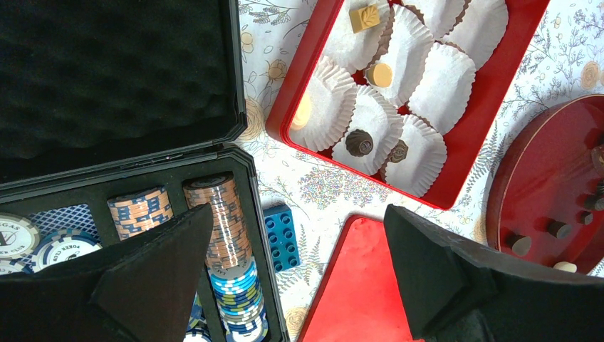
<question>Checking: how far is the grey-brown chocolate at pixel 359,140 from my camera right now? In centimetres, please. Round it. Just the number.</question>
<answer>31</answer>
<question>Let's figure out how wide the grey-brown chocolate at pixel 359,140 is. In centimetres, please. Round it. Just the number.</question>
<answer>3</answer>
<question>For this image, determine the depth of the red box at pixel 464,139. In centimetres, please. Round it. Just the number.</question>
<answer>33</answer>
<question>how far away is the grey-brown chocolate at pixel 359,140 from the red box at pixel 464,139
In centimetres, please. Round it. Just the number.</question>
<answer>12</answer>
